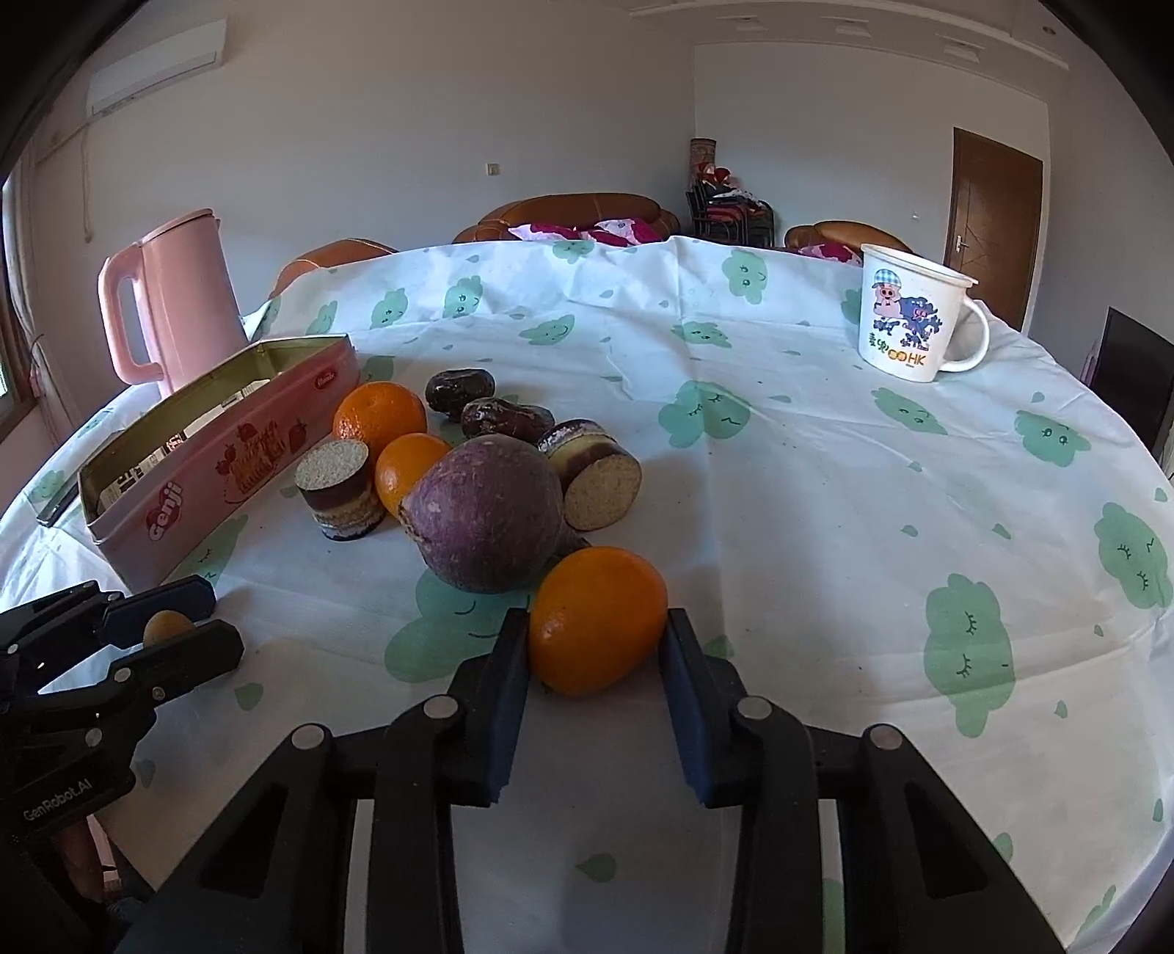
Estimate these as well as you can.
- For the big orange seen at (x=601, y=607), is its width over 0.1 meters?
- nope
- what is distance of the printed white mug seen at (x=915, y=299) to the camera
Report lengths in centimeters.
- The printed white mug seen at (x=915, y=299) sits about 24.5 centimeters away.
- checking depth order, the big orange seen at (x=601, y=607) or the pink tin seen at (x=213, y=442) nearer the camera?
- The big orange, I think.
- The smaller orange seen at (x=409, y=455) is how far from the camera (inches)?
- It's 6.3 inches away.
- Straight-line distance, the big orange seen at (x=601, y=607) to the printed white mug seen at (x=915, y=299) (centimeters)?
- Just about 32.7 centimeters.
